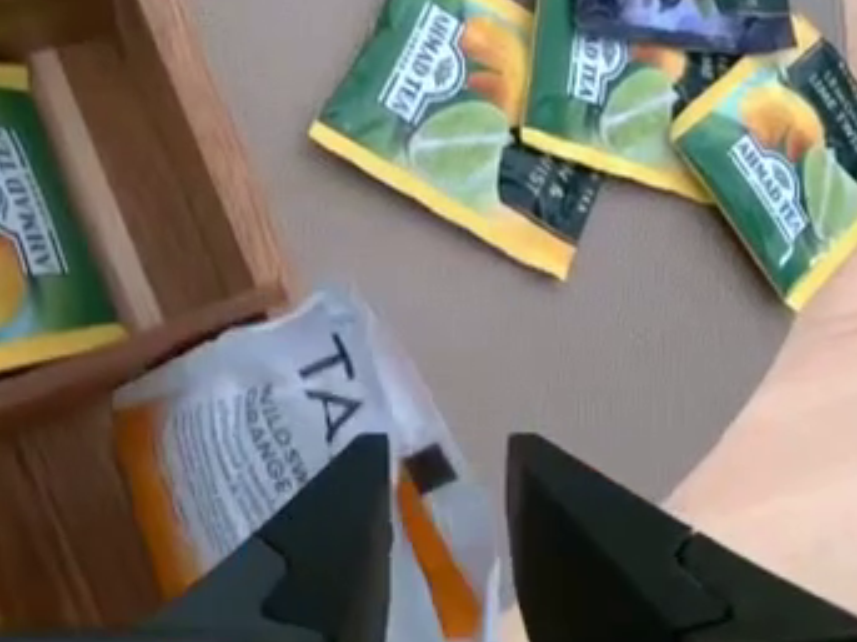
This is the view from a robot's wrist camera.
Moving straight along its axis, the tool tip reaches the level of the brown wood tray at (48, 28) after eight centimetres.
To aim the arm at the brown wood tray at (48, 28), jog it eight centimetres to the left and six centimetres up.
